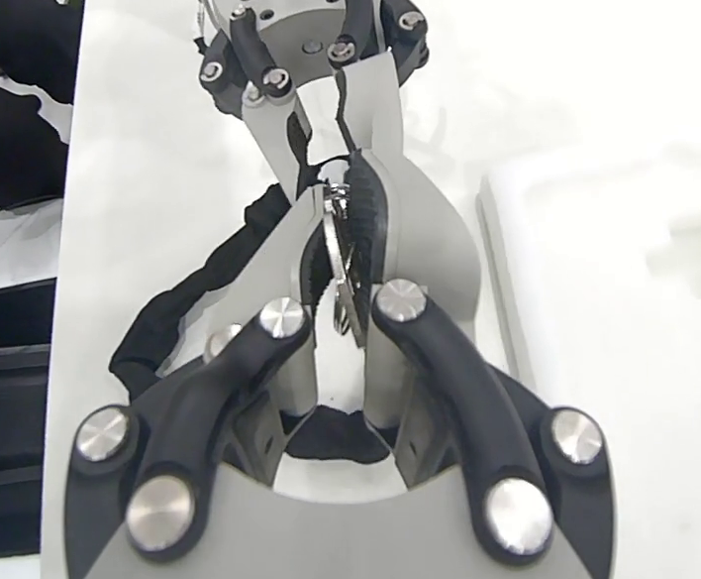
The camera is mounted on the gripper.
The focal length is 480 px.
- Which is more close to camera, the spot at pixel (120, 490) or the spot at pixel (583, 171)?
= spot at pixel (120, 490)
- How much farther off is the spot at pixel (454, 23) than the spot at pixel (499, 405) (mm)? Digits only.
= 253
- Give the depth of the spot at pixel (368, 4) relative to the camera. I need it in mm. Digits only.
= 156
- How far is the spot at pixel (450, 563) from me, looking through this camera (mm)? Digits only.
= 63
